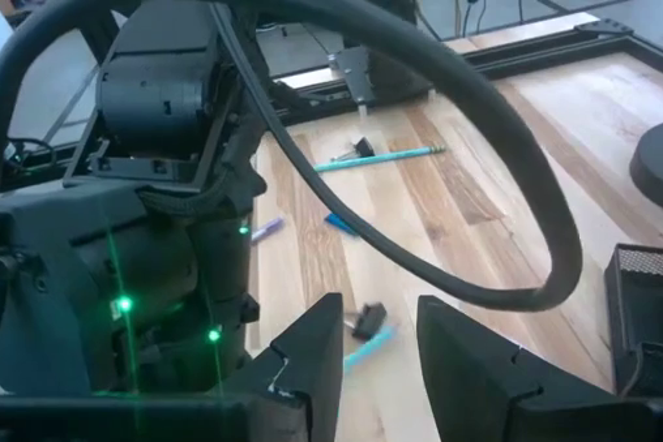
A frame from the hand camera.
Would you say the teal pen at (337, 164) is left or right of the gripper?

left

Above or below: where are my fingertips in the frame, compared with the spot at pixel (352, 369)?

above

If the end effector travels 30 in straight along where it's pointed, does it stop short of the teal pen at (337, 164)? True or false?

false

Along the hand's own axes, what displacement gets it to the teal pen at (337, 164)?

left 0.6 in, down 1.9 in, forward 17.5 in

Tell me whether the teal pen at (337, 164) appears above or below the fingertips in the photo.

above

